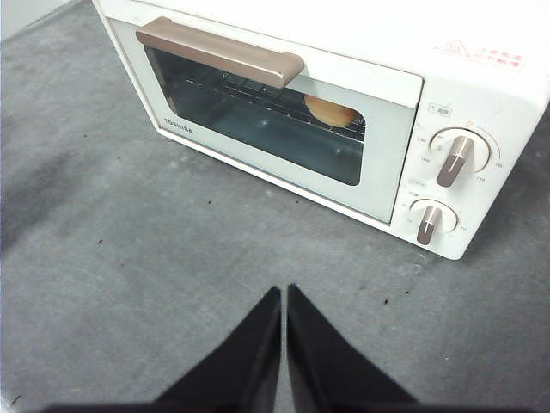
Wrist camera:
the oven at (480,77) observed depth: 21.1 centimetres
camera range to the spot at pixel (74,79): 59.7 centimetres
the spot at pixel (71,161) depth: 49.5 centimetres
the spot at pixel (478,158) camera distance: 24.4 centimetres
